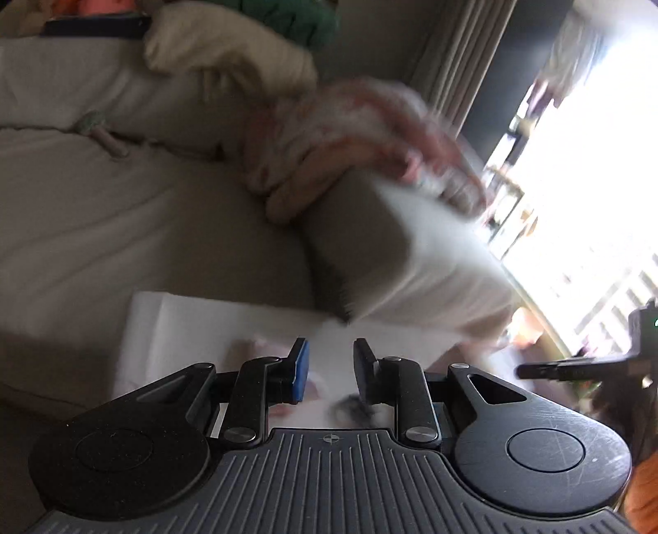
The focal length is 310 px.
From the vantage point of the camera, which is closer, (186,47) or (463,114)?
(186,47)

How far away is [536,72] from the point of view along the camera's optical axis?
701 mm

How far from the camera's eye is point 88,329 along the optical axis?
0.281 metres

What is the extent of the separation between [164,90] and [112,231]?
0.439 meters

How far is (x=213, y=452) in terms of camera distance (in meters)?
0.057

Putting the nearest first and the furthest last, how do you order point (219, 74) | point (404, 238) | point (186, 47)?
point (404, 238)
point (186, 47)
point (219, 74)

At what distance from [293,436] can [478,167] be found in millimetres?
568

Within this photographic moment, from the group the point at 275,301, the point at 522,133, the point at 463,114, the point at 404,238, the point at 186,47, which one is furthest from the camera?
the point at 522,133

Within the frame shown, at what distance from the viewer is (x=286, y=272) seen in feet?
1.619

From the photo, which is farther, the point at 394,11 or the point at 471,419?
the point at 394,11

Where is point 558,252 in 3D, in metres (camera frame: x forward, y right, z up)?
(2.006, 1.860, 0.156)

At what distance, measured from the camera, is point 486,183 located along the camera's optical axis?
0.508m

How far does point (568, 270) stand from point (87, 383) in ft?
9.073

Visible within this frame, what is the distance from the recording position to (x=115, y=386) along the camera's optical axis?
0.188 meters

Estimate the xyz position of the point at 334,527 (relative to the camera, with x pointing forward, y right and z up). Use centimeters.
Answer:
(3.8, 0.1, -4.3)

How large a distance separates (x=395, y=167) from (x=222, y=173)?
0.413m

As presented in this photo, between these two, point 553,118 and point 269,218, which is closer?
point 269,218

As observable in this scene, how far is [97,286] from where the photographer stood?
311 millimetres

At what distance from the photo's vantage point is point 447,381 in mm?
89

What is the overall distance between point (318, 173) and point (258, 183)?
0.159m

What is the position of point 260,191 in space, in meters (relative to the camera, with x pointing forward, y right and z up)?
(0.609, -0.143, 0.166)

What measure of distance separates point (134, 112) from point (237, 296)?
590mm

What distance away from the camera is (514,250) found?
2.137 m
